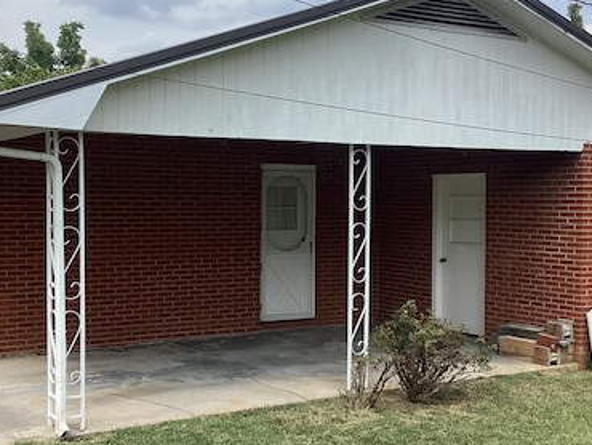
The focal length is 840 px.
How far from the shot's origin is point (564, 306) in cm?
922

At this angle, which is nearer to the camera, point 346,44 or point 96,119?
point 96,119

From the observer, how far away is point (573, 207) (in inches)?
360

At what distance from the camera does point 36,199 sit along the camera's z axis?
9155mm

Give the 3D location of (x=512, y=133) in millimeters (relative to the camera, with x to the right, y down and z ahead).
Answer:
(2137, -875, 8353)

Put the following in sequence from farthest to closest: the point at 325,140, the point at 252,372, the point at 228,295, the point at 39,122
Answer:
the point at 228,295
the point at 252,372
the point at 325,140
the point at 39,122

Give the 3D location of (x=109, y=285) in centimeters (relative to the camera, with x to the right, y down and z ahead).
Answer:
(-216, 73, 971)

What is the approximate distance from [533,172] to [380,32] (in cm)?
305

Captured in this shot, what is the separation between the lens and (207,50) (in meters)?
6.31

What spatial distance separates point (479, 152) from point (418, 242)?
162cm

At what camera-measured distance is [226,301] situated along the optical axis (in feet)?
34.7

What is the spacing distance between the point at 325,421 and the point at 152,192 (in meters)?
4.34

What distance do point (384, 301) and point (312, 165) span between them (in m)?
2.23

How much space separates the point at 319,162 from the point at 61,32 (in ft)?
96.4

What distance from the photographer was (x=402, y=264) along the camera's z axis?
11574mm

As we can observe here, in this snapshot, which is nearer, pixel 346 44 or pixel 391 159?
pixel 346 44

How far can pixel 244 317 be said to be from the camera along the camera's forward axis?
10740 millimetres

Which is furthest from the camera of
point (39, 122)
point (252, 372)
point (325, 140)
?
point (252, 372)

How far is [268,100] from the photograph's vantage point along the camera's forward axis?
6.81 m

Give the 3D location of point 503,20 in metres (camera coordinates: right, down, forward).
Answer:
(2.06, -2.01, 8.42)

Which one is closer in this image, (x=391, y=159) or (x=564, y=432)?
(x=564, y=432)

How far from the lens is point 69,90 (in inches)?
222

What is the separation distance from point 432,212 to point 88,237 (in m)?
4.40
